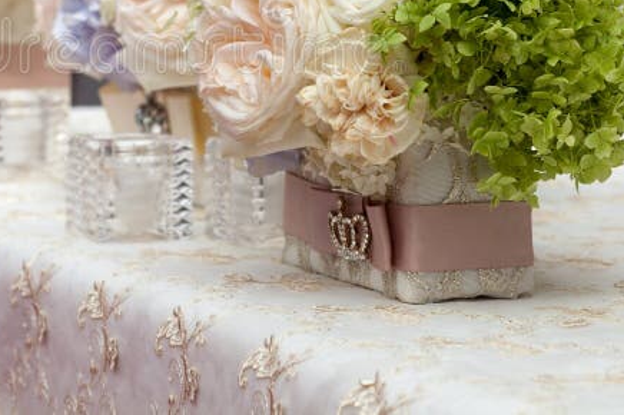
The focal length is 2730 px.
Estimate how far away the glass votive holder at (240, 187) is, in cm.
153.3
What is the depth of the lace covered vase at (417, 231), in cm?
135.9
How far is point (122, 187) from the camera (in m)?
1.553
